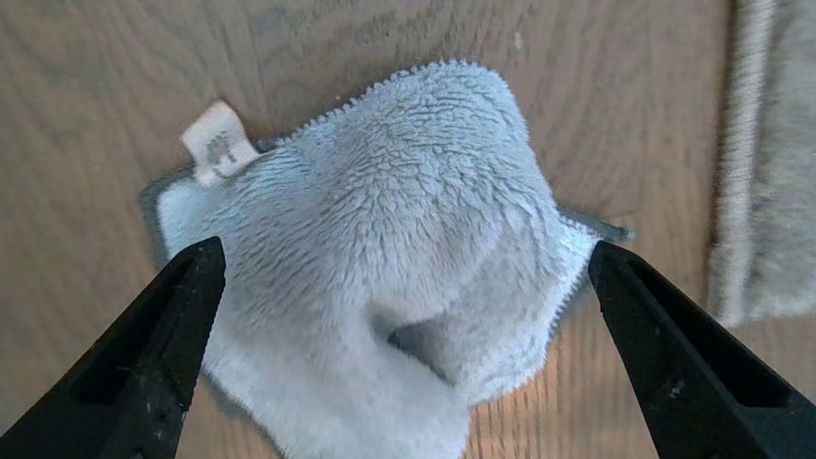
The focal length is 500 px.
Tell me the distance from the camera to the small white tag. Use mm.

156 mm

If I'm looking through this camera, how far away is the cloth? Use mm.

137 mm

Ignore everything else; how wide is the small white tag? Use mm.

19 mm

